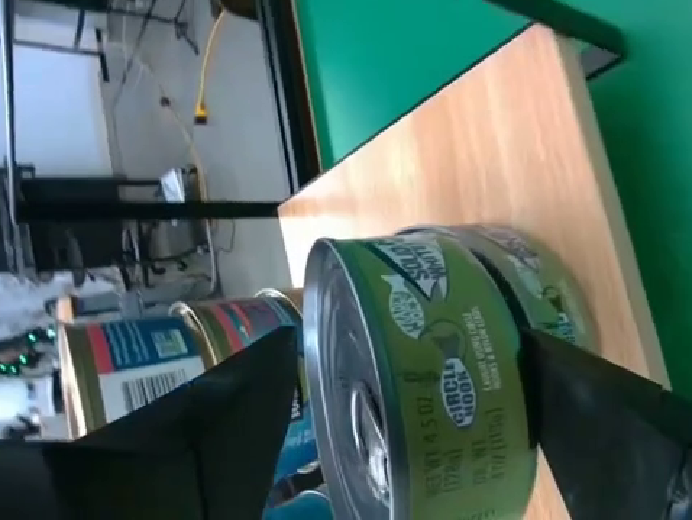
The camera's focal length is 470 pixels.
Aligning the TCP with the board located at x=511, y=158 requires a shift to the right.
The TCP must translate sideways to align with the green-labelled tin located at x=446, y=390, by 0.6 cm right.
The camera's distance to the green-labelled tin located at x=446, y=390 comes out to 9.8 cm.
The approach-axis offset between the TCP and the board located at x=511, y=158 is 6.4 cm.
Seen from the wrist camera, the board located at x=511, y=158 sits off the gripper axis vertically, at 3.5 cm up.
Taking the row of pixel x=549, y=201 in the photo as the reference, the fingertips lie below it.
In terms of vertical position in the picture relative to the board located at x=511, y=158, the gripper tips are further down.
